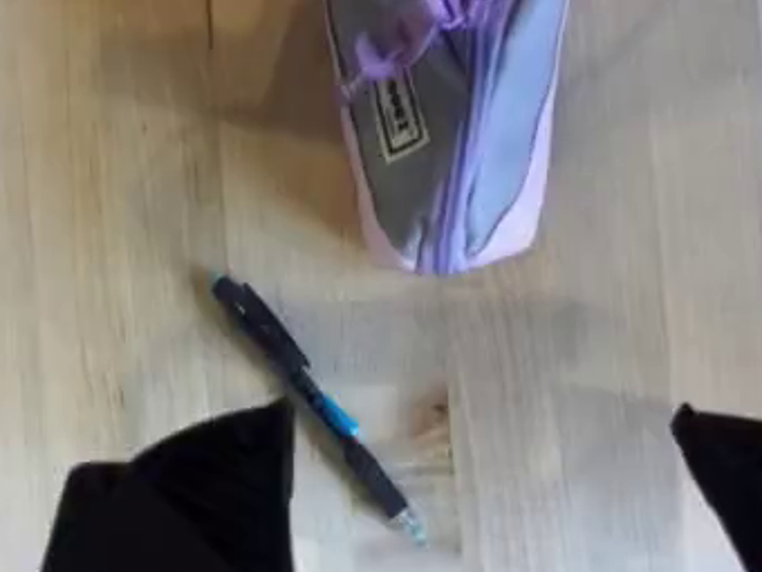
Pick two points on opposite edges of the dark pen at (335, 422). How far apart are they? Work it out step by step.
Real size ≈ 14.4 cm
Edge pixels: (221, 277), (425, 536)
Size in the image = √((425 − 221)² + (536 − 277)²) = 330 px
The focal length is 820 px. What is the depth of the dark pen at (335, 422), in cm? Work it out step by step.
Distance = focal length × real size / size in the image = 820 × 14.4 / 330 = 35.8 cm
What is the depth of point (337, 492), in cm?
36.1
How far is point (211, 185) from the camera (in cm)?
37.1
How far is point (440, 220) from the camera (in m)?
0.30
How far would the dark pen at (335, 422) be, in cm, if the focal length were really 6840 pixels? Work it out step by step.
Distance = focal length × real size / size in the image = 6840 × 14.4 / 330 = 298.5 cm
